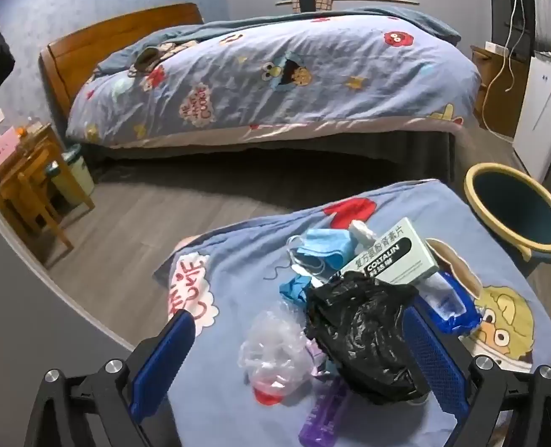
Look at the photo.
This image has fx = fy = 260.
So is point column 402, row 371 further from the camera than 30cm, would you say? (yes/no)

no

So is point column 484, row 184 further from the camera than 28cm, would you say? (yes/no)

yes

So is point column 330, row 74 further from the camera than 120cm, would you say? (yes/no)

no

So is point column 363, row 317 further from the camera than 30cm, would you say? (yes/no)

no

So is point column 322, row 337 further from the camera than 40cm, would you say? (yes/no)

no

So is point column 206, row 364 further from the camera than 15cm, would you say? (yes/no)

yes

